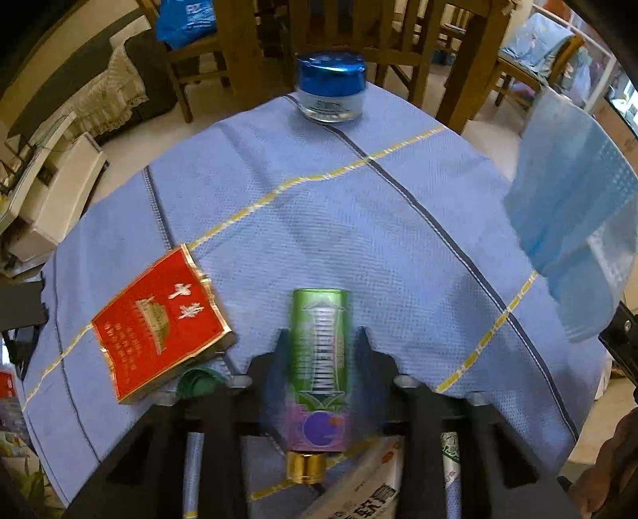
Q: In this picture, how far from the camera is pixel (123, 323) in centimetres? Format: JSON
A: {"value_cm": 11.5}
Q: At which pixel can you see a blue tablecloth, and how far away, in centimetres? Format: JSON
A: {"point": [339, 224], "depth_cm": 15.3}
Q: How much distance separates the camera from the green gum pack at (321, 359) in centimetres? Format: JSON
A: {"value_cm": 10.4}
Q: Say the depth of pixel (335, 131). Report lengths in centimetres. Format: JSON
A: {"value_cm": 18.9}
